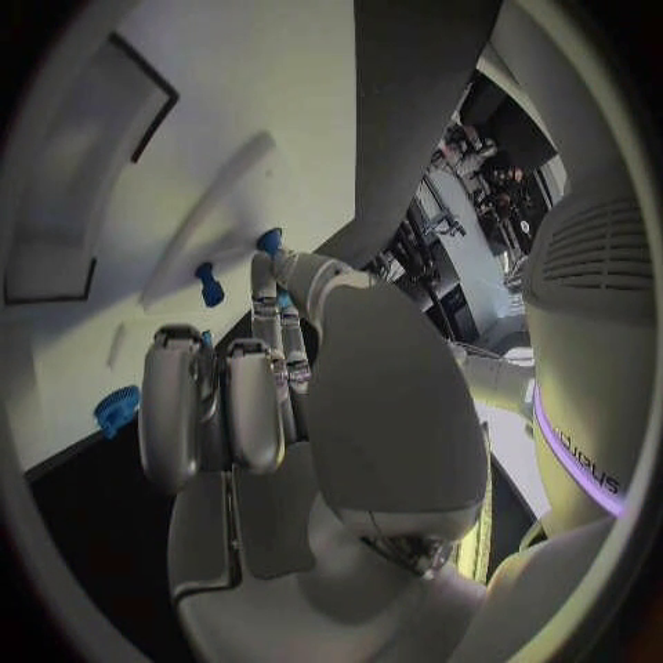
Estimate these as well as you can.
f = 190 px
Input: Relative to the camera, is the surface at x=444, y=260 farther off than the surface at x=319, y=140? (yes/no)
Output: yes
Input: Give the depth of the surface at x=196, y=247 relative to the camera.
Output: 8.1 centimeters
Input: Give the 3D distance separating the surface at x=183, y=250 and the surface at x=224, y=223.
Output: 2.5 centimeters
